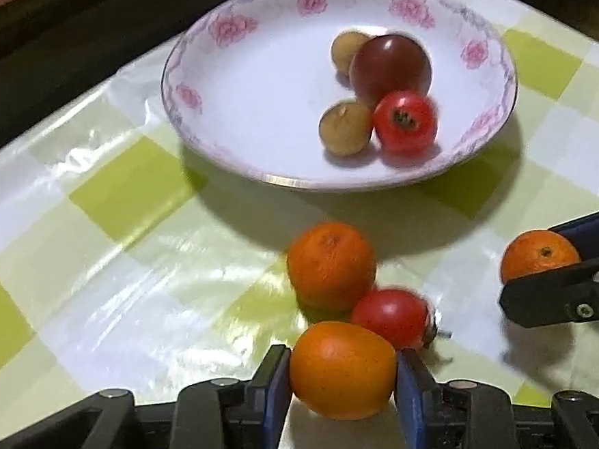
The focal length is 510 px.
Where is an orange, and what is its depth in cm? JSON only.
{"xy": [341, 365], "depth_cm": 13.6}
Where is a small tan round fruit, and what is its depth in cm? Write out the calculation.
Location: (345, 128)
Endpoints: (345, 101), (345, 156)
Size in the image = 156 − 101 = 55 px
True size ≈ 2.6 cm
Depth = focal length × true size ÷ size in the image = 510 × 2.6 ÷ 55 = 24.1 cm
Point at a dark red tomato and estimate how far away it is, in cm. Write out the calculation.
Location: (406, 119)
Endpoints: (373, 122), (437, 122)
Size in the image = 437 − 373 = 64 px
True size ≈ 2.9 cm
Depth = focal length × true size ÷ size in the image = 510 × 2.9 ÷ 64 = 23.1 cm
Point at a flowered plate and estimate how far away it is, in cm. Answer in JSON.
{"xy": [250, 82], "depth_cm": 27.5}
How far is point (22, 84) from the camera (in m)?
0.247
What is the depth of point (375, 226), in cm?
22.7
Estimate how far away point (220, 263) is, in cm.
21.6
